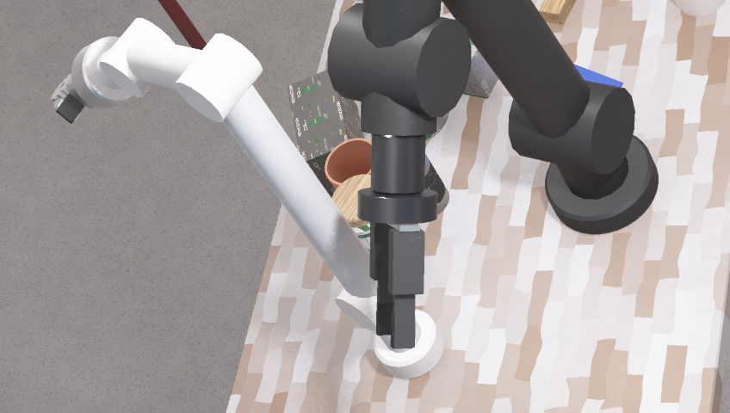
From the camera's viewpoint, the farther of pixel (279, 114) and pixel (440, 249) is pixel (279, 114).
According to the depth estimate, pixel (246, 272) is 11.5 feet from the camera.
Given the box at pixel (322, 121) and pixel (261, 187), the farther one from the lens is pixel (261, 187).
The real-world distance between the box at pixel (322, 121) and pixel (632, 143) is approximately 1.2 feet.
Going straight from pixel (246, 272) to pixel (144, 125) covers 1.5 feet.
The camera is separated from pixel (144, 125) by 12.5 feet.
